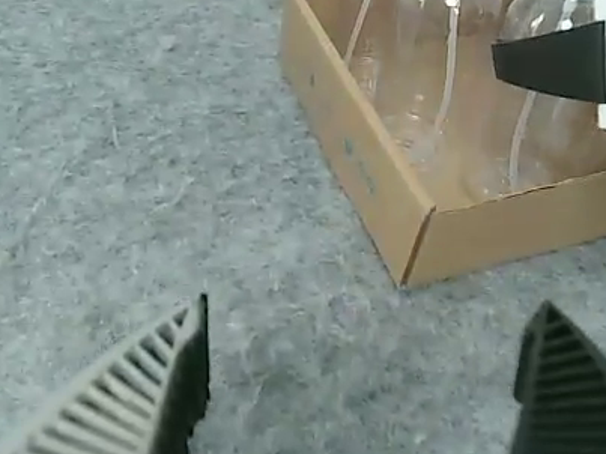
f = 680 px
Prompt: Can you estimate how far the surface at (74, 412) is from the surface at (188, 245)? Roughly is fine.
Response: 0.16 meters

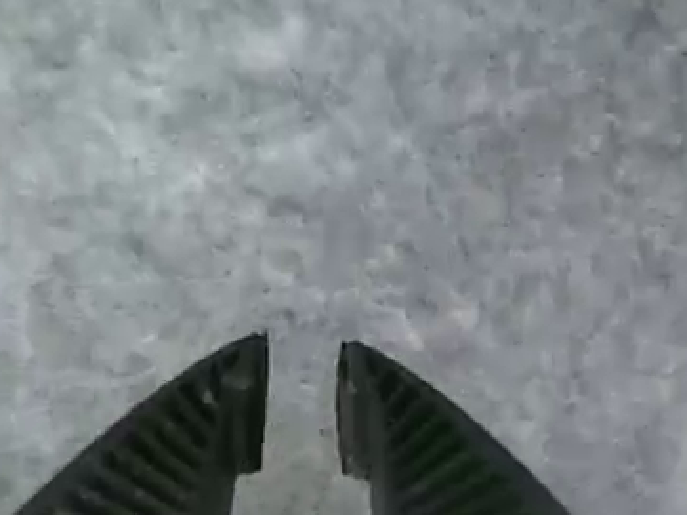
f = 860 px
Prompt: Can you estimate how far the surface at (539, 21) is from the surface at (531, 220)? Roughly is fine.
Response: 0.03 meters

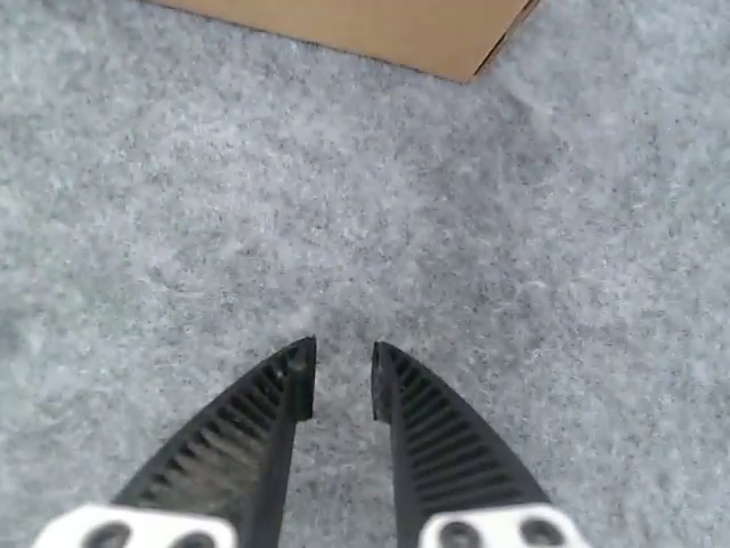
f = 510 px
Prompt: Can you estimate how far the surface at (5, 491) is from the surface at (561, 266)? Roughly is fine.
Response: 0.17 meters

